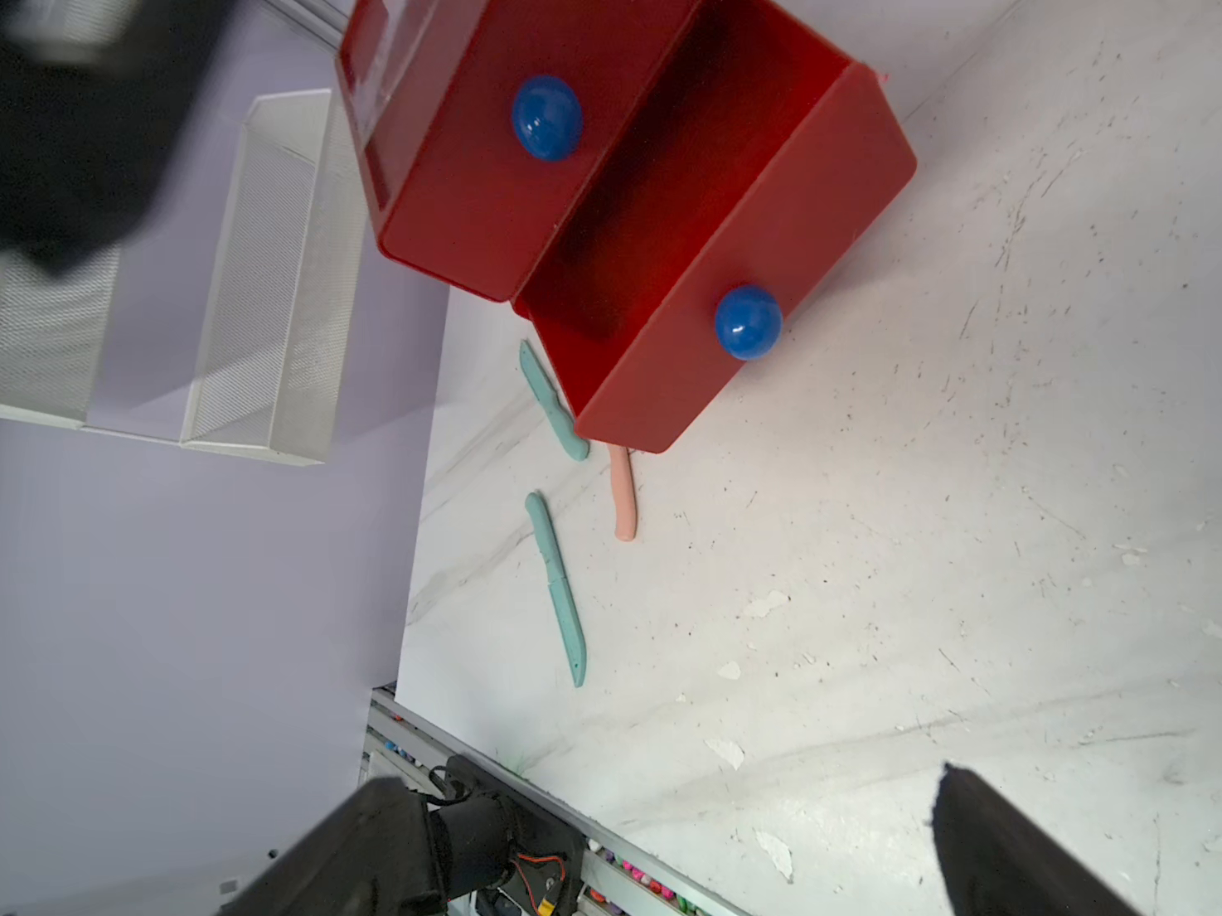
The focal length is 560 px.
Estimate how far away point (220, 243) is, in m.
0.567
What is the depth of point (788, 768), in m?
0.326
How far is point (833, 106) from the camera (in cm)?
20.7
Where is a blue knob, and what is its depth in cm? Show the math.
Location: (549, 118)
Edge pixels: (511, 118), (582, 118)
Size in the image = 582 - 511 = 71 px
Real size ≈ 3.1 cm
Depth = focal length × real size / size in the image = 560 × 3.1 / 71 = 24.5 cm
